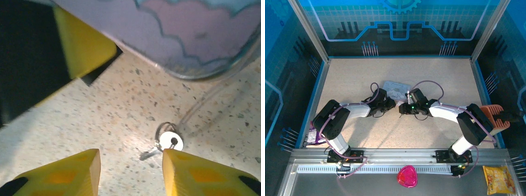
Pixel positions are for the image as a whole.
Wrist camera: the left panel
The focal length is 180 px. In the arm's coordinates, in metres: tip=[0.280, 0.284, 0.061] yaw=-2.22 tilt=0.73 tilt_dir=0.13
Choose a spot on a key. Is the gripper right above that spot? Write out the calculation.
Key: at (169, 141)
Spot straight below the gripper: (166, 138)
Error right in the picture: about 0.003 m
Error up in the picture: about -0.002 m
Picture right, in the arm's axes = (cos(yaw), sin(yaw)) = (cos(-2.22), sin(-2.22)) = (-0.605, -0.797)
Picture up, in the arm's axes = (-sin(yaw), cos(yaw)) = (0.797, -0.605)
Move = error right * picture right + error up * picture up = 0.003 * (-0.605, -0.797) + (-0.002) * (0.797, -0.605) = (-0.003, -0.001) m
New position = tip + move = (0.280, 0.284) + (-0.003, -0.001) = (0.277, 0.283) m
Distance to move = sqrt((-0.003)^2 + (-0.001)^2) = 0.003 m
Lined up (within 0.02 m)? 0.003 < 0.02, so yes
